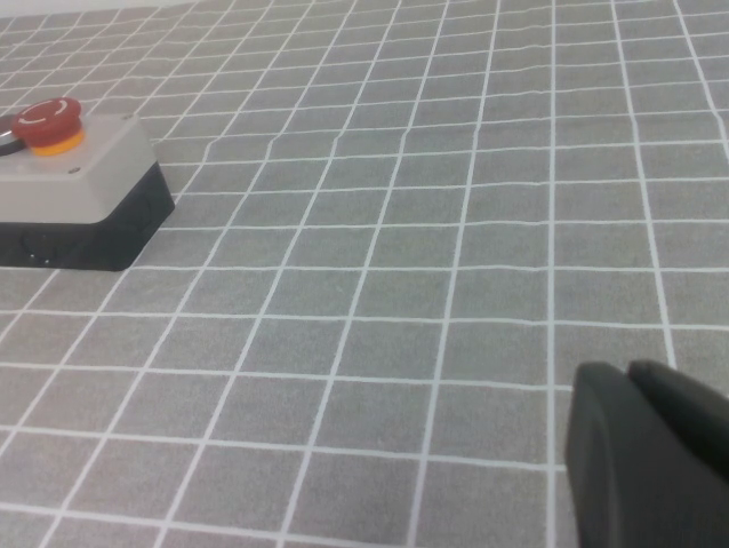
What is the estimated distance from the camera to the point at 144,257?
40.2 cm

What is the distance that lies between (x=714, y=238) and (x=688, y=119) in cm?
11.3

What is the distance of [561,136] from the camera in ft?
1.39

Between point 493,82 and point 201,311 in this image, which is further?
point 493,82

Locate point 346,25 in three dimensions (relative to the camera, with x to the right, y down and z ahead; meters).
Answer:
(-0.016, -0.223, 0.627)

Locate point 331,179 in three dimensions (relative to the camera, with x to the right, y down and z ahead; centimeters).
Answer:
(-2.1, -6.0, 43.4)

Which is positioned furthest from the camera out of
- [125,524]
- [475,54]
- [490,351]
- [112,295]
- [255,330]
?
[475,54]

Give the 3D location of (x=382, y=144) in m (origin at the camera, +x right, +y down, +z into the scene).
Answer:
(0.012, -0.085, 0.456)

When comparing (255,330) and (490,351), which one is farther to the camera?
(255,330)

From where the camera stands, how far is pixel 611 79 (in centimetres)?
46.5

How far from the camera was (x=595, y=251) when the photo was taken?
33.6 centimetres

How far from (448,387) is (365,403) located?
35 mm

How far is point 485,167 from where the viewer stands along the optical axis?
0.41m

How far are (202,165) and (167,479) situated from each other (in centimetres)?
26.0

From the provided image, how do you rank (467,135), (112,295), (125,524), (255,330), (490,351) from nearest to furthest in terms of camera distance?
(125,524) → (490,351) → (255,330) → (112,295) → (467,135)

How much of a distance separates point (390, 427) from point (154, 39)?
560mm

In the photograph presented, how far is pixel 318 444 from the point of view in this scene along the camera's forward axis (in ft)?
0.90

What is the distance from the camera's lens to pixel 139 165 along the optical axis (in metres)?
0.41

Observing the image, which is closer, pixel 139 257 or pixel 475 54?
pixel 139 257

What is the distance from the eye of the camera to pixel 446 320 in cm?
31.7

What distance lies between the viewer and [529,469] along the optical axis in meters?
0.25

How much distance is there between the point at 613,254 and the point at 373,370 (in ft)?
0.42

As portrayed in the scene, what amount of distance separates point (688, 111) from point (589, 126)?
2.21 inches
